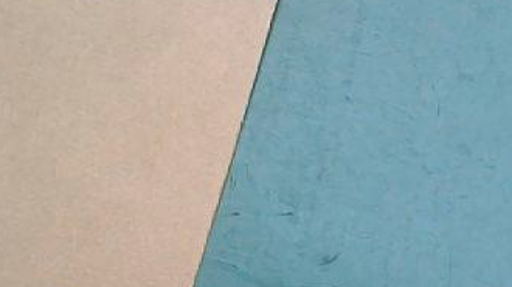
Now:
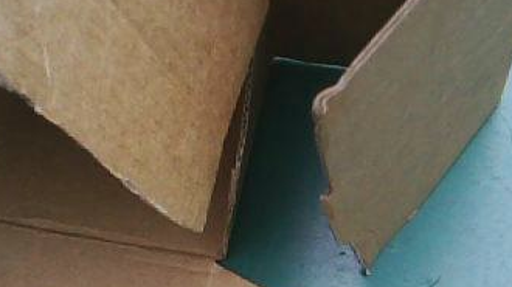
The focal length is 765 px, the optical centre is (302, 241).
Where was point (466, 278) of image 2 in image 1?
[364, 260]
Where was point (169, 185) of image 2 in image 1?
moved
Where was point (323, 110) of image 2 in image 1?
moved
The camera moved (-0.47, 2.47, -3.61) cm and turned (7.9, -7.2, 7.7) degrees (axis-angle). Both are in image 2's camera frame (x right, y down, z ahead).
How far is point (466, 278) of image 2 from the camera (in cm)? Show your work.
In image 1: (364, 260)
Lens distortion: small
Without the rotation = (364, 260) rotated by (-7.9, 7.2, -7.7) degrees = (473, 352)
Parallax in y = 352 - 278 = 74 px
Pixels from centre = 352 - 241 = 111 px
Depth = (focal length × move down - pixels from centre × move ahead) / parallax = (765 × 2.47 - 111 × (-3.61)) / 74 = (1889.55 - (-400.71)) / 74 = 2290.26 / 74 = 30.9 cm
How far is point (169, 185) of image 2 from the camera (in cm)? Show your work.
In image 1: it moved, so can't triangulate
Depth ≈ 21.8 cm
